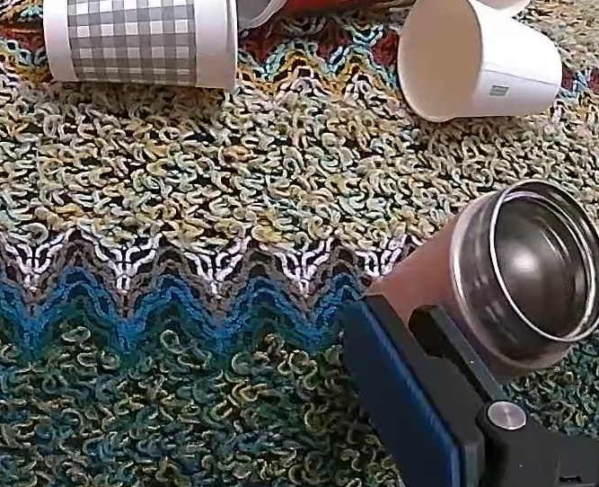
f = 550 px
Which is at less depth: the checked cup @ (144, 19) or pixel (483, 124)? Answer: The nearer one is the checked cup @ (144, 19).
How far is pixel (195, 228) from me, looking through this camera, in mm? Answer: About 240 mm.
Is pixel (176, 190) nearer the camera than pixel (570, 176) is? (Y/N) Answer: Y
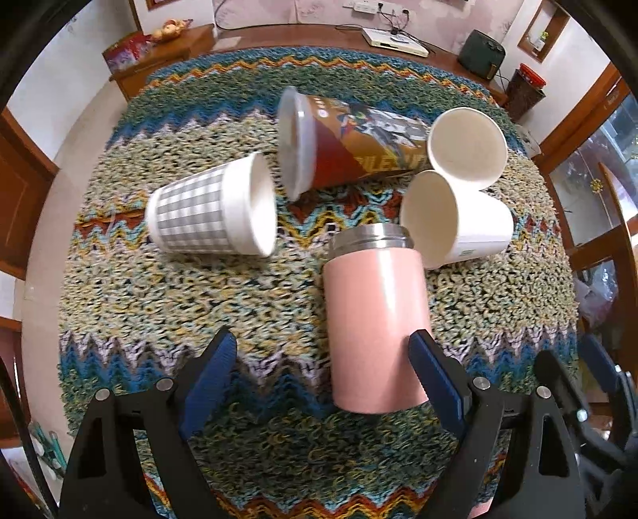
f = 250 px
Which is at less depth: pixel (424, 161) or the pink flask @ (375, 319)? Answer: The nearer one is the pink flask @ (375, 319).
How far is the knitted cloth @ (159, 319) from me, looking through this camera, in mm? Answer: About 164 mm.
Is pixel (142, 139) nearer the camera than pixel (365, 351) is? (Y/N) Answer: N
